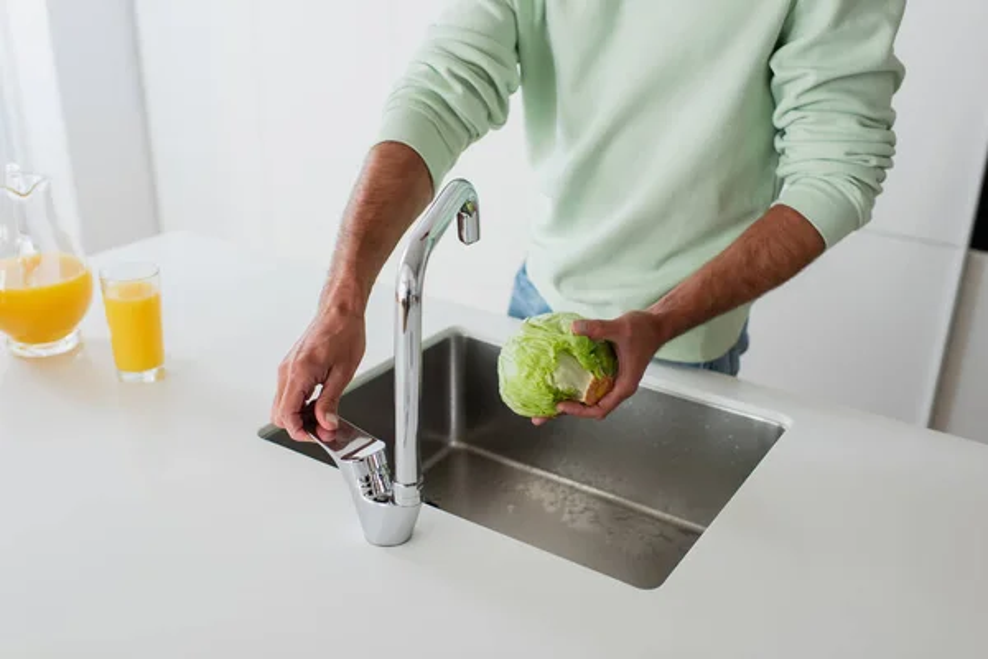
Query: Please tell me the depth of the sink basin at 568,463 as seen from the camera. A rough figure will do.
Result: 156 centimetres.
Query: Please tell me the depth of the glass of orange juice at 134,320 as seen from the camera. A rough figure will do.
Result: 143 centimetres.
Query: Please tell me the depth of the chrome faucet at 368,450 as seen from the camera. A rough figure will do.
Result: 121 centimetres.
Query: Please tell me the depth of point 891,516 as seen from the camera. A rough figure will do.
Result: 127 centimetres.
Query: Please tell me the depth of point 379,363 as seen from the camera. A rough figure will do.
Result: 151 centimetres.
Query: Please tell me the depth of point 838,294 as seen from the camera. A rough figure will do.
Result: 209 centimetres.
